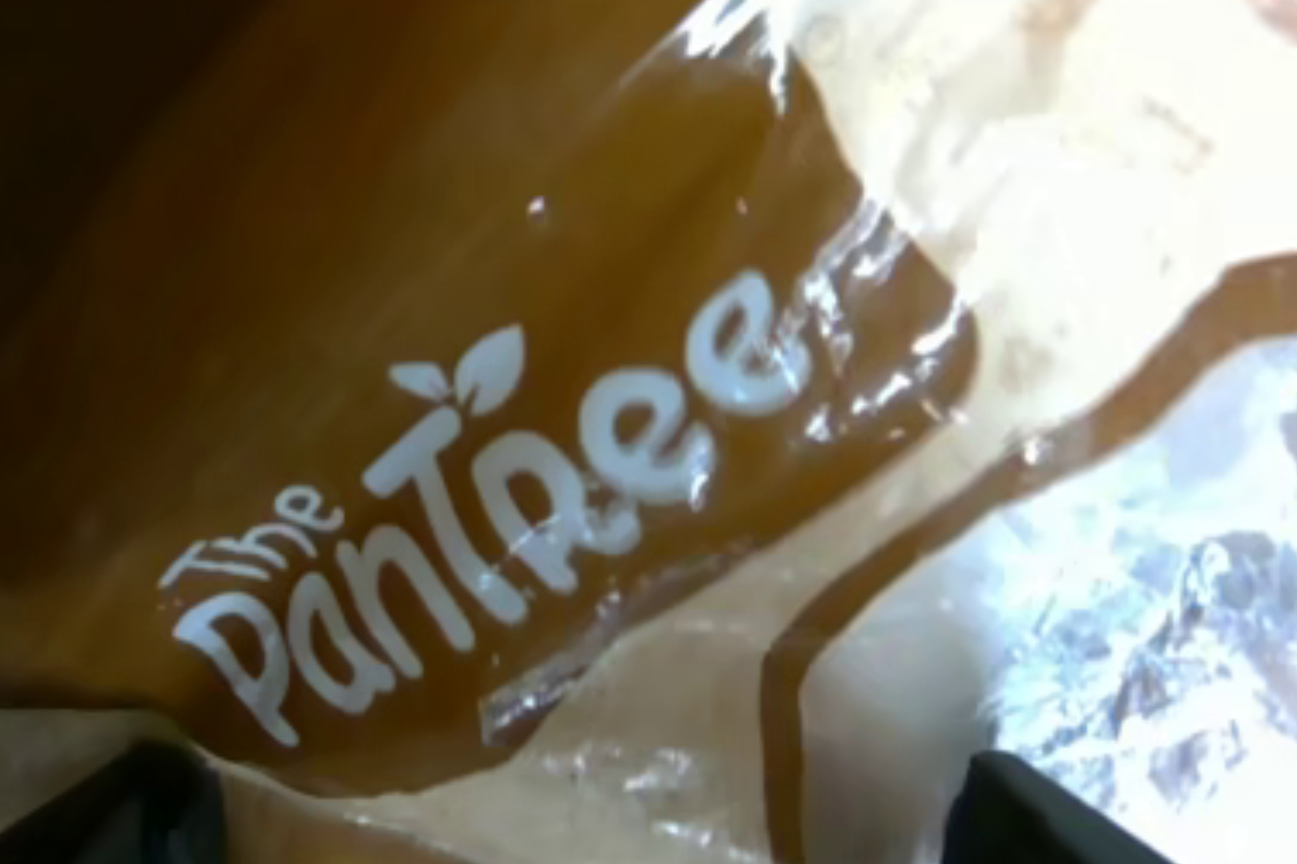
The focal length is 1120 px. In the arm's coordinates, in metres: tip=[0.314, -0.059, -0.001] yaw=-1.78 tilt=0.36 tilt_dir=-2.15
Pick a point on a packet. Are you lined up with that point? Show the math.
Packet: at (531, 283)
Where the gripper would land: (522, 716)
Error right in the image ~ 0.002 m
Error up in the image ~ 0.043 m
Image right, in the arm's axes = (cos(yaw), sin(yaw)) = (cos(-1.78), sin(-1.78)) = (-0.208, -0.978)
Image up, in the arm's axes = (-sin(yaw), cos(yaw)) = (0.978, -0.208)
Move = error right * image right + error up * image up = 0.002 * (-0.208, -0.978) + 0.043 * (0.978, -0.208) = (0.042, -0.011) m
Target = tip + move = (0.314, -0.059) + (0.042, -0.011) = (0.356, -0.070) m
Length of the move = sqrt(0.042**2 + (-0.011)**2) = 0.043 m
Lined up (within 0.02 m)? 0.043 >= 0.02, so no
